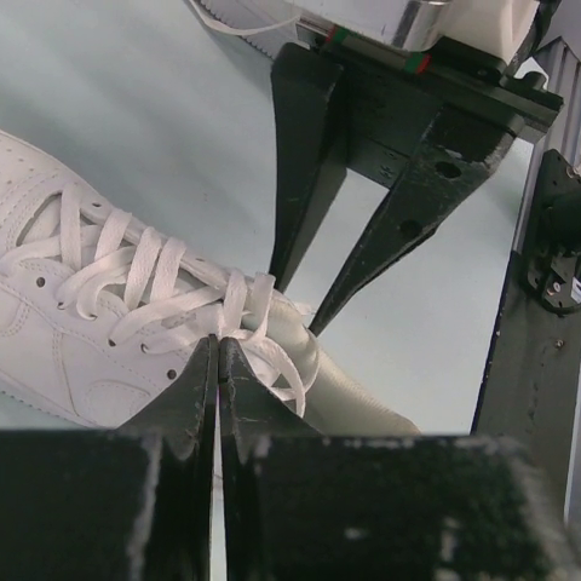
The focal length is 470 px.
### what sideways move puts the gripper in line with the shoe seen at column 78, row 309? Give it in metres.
Left 0.053 m

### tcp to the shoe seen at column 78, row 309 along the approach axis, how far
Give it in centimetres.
2.9 cm

